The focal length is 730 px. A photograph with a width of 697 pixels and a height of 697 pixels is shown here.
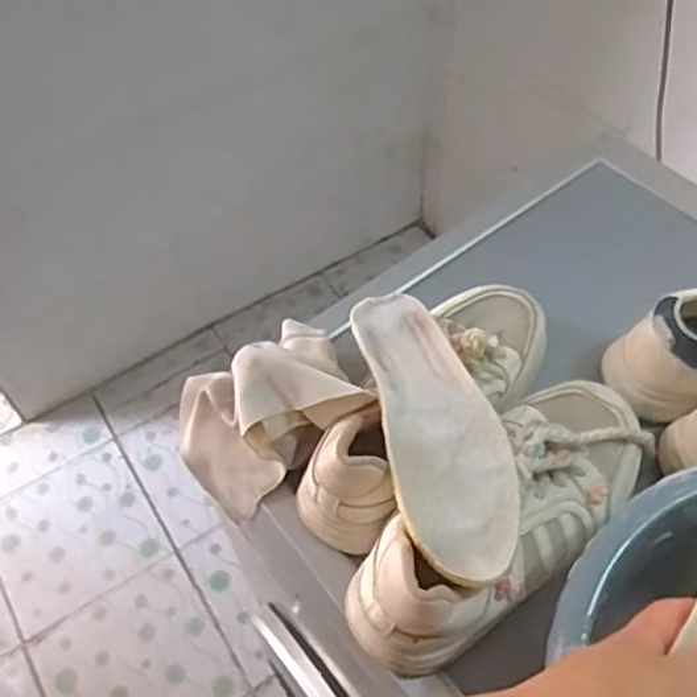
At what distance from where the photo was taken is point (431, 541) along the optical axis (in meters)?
0.438

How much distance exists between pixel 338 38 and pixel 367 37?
2.37 inches

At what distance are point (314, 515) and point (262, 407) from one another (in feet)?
0.284

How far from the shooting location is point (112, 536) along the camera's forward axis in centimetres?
141.5

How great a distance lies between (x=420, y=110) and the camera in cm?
165.0

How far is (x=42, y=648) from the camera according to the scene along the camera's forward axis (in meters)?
1.292

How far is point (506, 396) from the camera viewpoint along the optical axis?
559 millimetres

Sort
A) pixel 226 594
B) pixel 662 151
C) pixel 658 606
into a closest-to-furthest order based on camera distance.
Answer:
pixel 658 606
pixel 662 151
pixel 226 594

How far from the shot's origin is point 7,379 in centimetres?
150.7

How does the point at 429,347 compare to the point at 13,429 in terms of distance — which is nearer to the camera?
the point at 429,347

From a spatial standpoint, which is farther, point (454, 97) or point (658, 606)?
point (454, 97)

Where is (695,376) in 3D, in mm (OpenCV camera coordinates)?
(259, 21, 547)

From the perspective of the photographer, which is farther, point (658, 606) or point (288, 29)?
point (288, 29)

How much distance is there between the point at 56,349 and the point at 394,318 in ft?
3.889

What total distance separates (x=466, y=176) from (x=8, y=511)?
122.2cm

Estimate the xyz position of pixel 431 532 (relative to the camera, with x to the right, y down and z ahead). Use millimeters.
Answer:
(50, 111, 442)

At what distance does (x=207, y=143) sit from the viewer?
155.4 centimetres

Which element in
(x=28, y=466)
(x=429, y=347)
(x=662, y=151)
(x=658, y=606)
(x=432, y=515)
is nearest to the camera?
(x=658, y=606)

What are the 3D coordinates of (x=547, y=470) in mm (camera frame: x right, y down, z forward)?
(138, 85, 509)

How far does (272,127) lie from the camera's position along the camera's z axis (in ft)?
5.183

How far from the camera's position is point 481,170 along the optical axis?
5.514ft

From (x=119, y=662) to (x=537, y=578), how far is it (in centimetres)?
103.8

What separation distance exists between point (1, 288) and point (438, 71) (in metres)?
0.987
